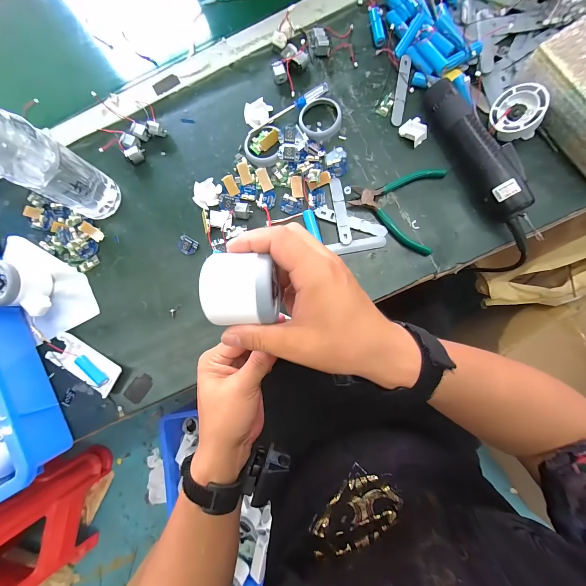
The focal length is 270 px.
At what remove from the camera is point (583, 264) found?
0.600 m

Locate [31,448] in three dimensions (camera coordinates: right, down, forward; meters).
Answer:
(-0.289, 0.172, 0.297)

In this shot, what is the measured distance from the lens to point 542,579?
167mm

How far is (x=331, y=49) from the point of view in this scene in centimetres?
38.3

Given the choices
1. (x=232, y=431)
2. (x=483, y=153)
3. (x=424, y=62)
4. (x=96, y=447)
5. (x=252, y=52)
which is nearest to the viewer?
(x=232, y=431)

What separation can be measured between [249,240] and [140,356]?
26.8cm

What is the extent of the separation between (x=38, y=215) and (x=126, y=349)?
9.69 inches

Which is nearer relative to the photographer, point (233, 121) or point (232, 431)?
point (232, 431)

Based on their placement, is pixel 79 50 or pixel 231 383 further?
pixel 79 50

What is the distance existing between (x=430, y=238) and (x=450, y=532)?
0.293 meters

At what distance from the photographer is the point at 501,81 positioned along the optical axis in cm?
34.5

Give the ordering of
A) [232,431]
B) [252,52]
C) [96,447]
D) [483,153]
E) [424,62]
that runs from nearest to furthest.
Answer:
[232,431] → [483,153] → [424,62] → [252,52] → [96,447]

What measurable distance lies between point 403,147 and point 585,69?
0.615ft

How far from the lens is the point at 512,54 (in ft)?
1.143

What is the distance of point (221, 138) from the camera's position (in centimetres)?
39.1

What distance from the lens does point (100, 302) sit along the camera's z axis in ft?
1.246

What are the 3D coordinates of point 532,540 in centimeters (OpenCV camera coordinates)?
(17.2, 17.8, 19.3)

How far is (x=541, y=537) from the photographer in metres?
0.198

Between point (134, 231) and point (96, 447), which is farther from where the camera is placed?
point (96, 447)

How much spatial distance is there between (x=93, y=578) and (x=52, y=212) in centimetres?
146.6

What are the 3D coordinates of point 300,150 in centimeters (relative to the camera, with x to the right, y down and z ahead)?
(1.0, -19.4, 36.6)

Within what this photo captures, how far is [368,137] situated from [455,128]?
0.104m

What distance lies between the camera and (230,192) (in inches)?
14.71
